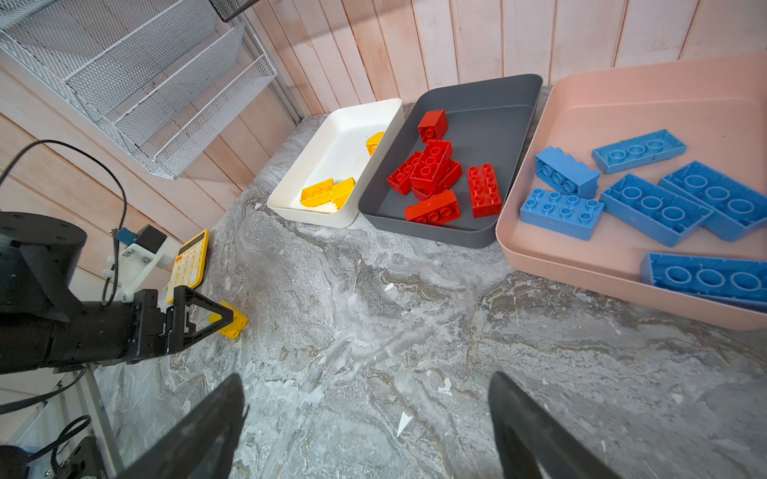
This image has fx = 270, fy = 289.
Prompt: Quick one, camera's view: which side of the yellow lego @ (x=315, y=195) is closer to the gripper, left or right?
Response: Right.

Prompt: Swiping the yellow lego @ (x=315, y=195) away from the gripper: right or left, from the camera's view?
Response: Left.

